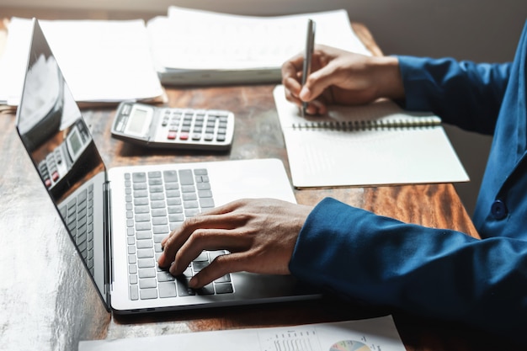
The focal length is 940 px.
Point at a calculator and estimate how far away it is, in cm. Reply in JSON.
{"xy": [173, 127], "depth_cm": 129.2}
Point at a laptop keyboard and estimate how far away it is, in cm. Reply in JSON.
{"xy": [157, 222], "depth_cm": 114.1}
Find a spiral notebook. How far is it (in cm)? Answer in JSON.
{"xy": [366, 146], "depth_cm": 130.1}
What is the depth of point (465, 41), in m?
1.839
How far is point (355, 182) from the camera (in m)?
1.228
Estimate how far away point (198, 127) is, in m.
1.299
